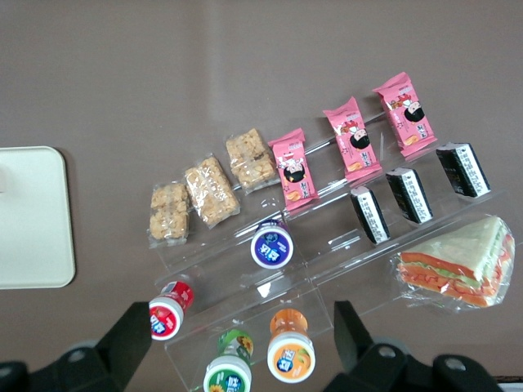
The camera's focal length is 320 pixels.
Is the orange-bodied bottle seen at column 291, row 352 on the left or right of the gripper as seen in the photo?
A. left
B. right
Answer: B.
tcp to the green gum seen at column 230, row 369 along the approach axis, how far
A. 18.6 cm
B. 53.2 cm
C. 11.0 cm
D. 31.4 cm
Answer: A.
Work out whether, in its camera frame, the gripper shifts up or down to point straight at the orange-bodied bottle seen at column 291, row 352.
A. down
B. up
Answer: A.
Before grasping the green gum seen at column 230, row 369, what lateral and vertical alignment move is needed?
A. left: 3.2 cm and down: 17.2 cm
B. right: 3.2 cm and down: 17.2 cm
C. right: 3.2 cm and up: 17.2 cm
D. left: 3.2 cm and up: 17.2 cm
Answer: A.
